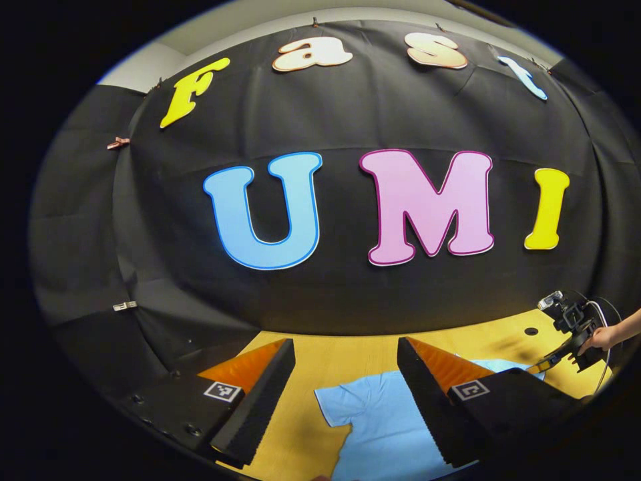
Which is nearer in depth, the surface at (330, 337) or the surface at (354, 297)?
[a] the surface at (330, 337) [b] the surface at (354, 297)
b
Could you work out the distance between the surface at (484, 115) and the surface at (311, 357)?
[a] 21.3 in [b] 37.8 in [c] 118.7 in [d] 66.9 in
b
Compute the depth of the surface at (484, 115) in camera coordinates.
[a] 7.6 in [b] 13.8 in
b
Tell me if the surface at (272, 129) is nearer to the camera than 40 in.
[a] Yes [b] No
a
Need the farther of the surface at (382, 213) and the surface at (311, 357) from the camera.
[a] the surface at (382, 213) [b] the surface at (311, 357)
b
